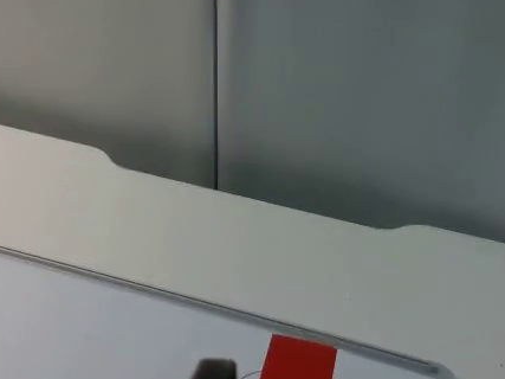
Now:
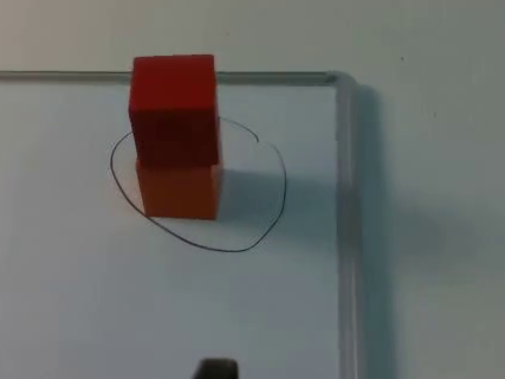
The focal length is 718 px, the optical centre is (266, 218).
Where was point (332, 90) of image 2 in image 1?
out of view
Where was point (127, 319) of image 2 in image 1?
out of view
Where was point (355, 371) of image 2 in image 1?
out of view
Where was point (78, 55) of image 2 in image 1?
[223, 288]
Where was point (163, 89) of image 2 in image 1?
[290, 371]
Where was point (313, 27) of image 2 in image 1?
[427, 312]
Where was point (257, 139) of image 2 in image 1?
out of view
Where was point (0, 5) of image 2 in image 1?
[171, 228]
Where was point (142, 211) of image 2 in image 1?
out of view
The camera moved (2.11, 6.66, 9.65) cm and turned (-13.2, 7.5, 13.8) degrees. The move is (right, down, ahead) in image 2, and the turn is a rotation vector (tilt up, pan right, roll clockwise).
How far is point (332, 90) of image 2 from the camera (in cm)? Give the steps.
Same point in image 1: out of view, so can't triangulate
Estimated depth ≈ 58.2 cm
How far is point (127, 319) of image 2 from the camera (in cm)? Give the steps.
Same point in image 1: out of view, so can't triangulate
Estimated depth ≈ 44.6 cm
